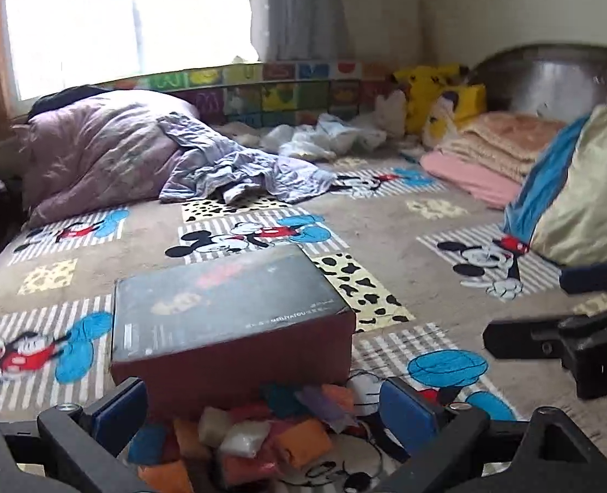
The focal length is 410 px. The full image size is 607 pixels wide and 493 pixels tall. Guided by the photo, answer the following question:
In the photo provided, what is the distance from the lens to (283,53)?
1.779 metres

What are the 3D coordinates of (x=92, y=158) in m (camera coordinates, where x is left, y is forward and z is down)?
(0.702, 1.229, -0.314)

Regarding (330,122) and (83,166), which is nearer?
(83,166)

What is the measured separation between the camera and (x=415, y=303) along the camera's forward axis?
0.670m

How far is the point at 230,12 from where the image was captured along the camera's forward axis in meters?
1.700

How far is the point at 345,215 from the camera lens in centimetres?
104.1

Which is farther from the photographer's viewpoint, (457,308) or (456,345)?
(457,308)

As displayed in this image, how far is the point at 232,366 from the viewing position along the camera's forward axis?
432 millimetres

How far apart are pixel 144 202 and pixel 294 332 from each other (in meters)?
0.966

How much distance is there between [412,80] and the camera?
1.922m

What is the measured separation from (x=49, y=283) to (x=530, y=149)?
1335 millimetres

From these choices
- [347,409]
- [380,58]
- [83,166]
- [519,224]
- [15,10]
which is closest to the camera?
[347,409]

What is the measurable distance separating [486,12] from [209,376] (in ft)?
6.400

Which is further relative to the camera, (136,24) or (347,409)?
(136,24)

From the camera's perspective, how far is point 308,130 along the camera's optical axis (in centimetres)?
170.0

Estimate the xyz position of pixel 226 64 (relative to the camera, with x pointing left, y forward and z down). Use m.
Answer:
(0.332, 1.721, -0.841)

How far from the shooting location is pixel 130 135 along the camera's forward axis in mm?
1289

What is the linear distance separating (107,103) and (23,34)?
0.774 metres

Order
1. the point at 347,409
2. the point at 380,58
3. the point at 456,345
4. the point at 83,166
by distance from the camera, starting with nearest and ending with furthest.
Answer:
the point at 347,409, the point at 456,345, the point at 83,166, the point at 380,58

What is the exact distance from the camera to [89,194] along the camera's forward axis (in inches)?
46.91

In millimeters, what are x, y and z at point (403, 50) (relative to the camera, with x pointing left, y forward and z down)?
(-558, 2001, -1072)

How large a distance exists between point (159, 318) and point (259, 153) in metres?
1.016

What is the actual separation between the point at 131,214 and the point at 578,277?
116.3 centimetres
